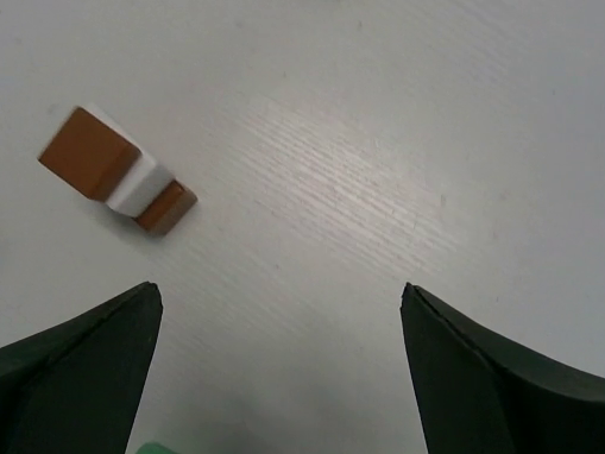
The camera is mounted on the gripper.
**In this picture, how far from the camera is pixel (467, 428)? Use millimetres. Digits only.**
93

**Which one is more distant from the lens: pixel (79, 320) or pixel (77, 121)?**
pixel (77, 121)

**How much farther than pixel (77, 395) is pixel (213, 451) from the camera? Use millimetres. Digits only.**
156

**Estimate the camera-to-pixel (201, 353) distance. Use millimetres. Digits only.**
258

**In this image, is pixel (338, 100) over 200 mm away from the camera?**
Yes.

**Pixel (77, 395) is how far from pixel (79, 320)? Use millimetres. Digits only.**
19

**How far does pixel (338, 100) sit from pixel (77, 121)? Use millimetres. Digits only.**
140

